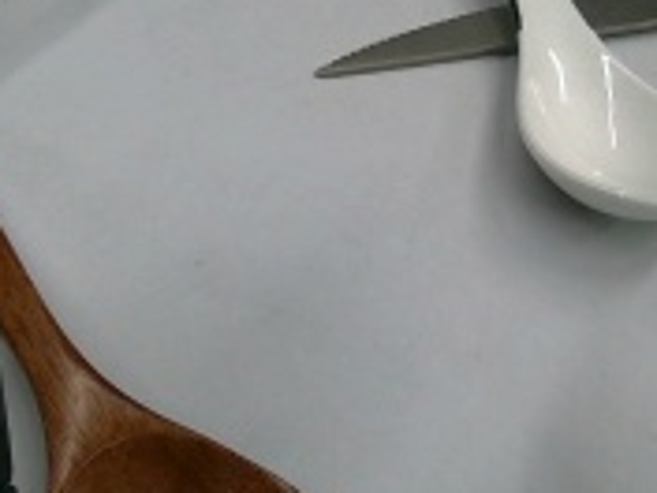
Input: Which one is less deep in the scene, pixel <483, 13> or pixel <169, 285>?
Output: Pixel <169, 285>
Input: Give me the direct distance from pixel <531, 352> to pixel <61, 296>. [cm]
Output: 8.8 cm
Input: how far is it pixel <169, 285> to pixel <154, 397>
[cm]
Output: 2.4 cm
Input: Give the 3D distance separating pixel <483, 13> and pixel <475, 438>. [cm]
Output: 11.9 cm
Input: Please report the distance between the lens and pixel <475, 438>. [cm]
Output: 13.9 cm
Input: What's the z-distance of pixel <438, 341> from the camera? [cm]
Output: 15.1 cm
